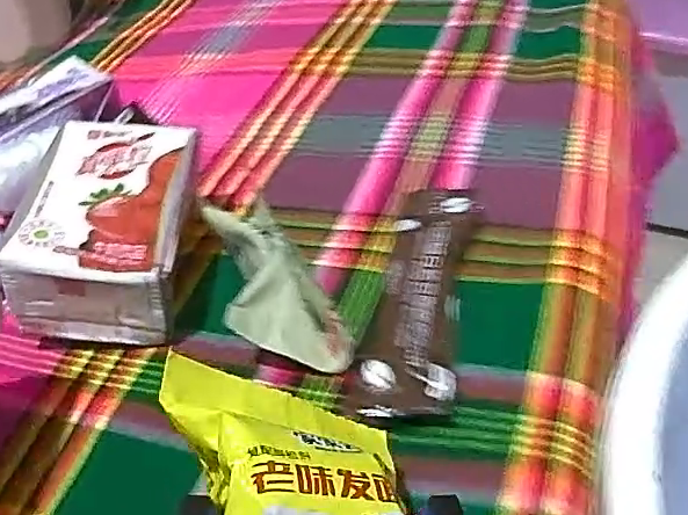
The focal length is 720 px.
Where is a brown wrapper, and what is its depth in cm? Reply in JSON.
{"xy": [424, 302], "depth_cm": 19.9}
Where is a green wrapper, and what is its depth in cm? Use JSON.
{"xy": [282, 294], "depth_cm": 19.7}
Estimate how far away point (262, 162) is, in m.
0.279
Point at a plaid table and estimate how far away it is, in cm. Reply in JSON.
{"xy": [433, 85], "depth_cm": 30.0}
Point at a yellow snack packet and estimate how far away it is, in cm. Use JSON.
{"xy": [306, 490], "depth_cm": 10.8}
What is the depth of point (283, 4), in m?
0.400
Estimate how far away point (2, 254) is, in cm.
19.2
